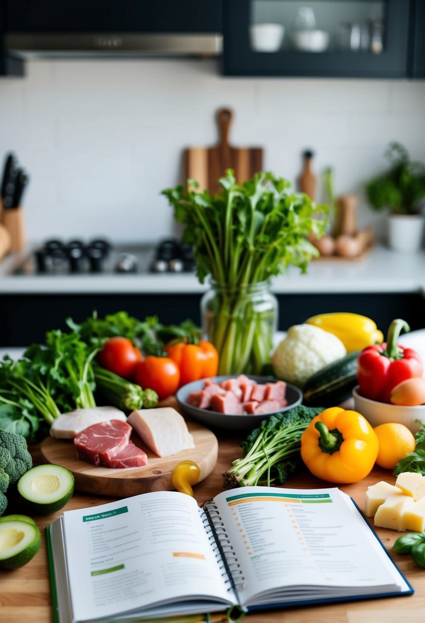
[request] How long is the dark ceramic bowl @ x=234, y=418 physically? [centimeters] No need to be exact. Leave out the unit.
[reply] 15
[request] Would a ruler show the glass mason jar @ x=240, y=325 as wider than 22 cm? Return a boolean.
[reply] False
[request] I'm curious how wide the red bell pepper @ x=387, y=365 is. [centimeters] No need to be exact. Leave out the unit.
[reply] 8
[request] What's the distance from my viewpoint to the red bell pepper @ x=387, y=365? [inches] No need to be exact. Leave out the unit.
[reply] 52
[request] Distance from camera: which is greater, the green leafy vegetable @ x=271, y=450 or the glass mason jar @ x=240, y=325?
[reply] glass mason jar
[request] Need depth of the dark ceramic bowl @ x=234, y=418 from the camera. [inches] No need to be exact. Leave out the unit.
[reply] 53
